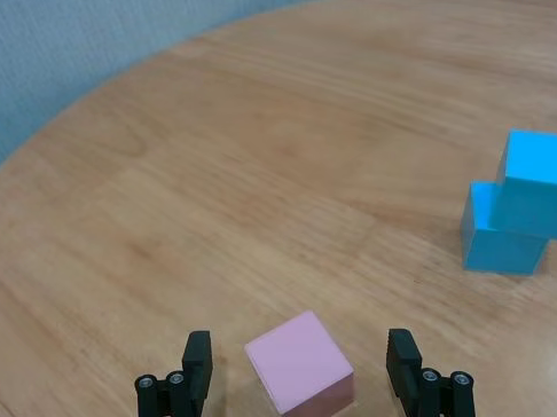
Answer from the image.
The pink block located at [298, 364] further away than the spot at pixel [314, 97]? Format: JSON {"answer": false}
Can you tell how far the spot at pixel [480, 401] is from the camera? Report lengths in cm. Format: JSON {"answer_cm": 17.3}
Could you work out the distance between the spot at pixel [142, 157] and the pink block located at [298, 364]? Report lengths in cm. Format: JSON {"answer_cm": 20.2}
